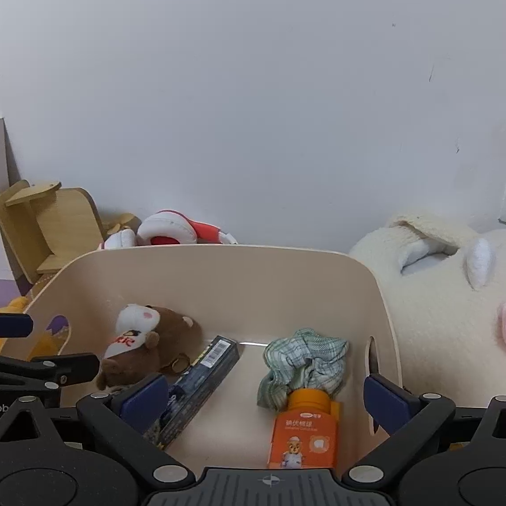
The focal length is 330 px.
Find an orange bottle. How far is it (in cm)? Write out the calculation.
Location: (307, 438)
Opposite edges: (273, 427), (338, 432)
Span in pixels = √((338 - 273)² + (432 - 427)²) = 65 px
Physical span ≈ 4.9 cm
Distance = focal length · physical span / span in pixels = 330 · 4.9 / 65 = 24.9 cm
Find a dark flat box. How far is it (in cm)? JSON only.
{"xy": [201, 385], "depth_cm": 29.3}
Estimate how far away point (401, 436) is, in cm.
7.1
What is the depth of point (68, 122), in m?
0.37
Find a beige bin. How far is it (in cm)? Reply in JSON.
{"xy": [227, 265], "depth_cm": 29.4}
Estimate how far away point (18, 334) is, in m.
0.20
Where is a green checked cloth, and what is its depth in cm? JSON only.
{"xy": [303, 363], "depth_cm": 27.6}
